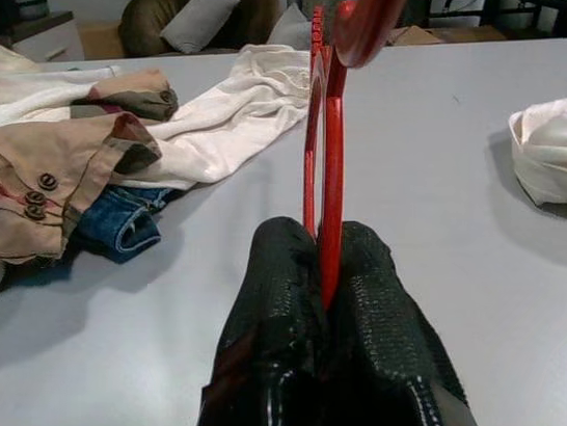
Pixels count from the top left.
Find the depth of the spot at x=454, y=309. 22.2 centimeters.
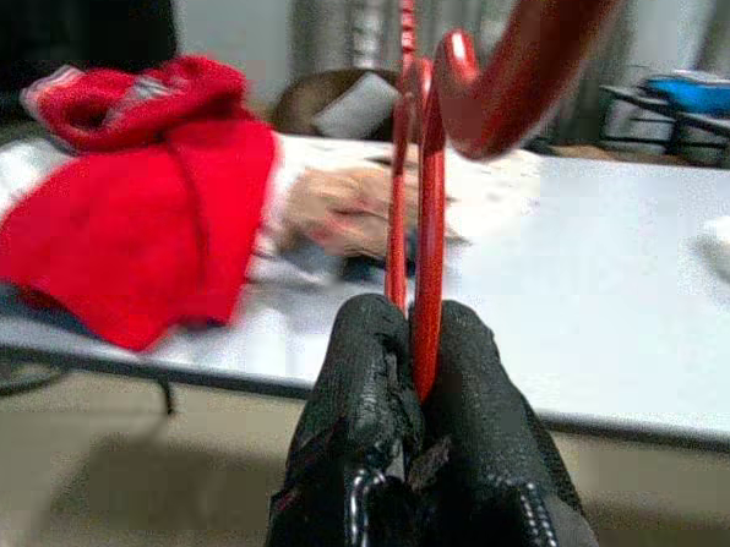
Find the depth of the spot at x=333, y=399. 6.4 centimeters.
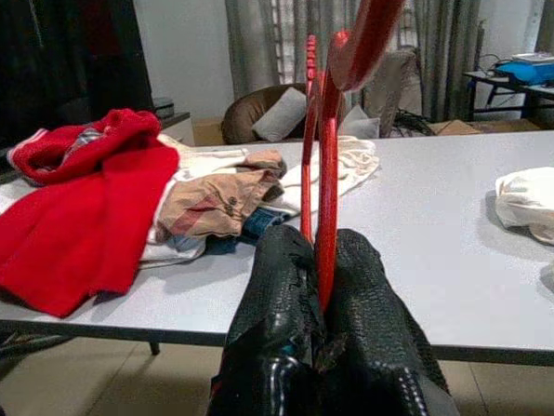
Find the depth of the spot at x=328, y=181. 7.6 centimeters.
